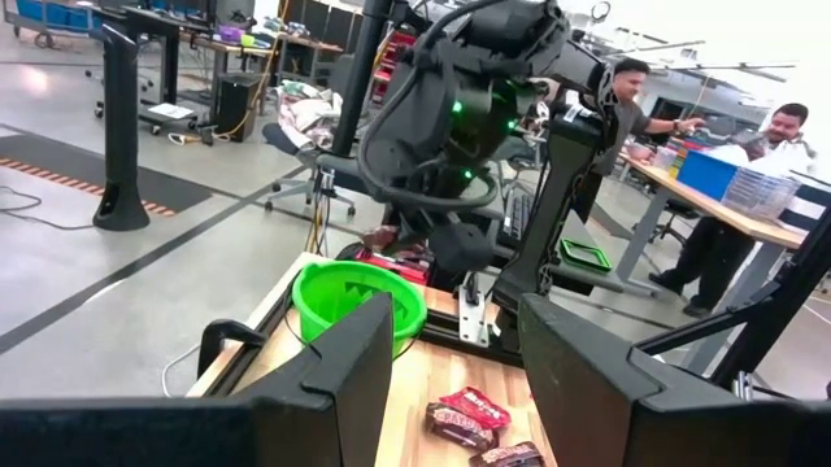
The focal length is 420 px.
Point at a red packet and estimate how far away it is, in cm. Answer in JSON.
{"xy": [469, 401], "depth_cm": 58.5}
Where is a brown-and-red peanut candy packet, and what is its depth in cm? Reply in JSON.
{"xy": [451, 423], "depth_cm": 52.6}
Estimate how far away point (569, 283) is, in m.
1.019
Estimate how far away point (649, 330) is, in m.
2.765
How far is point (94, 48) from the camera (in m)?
4.950
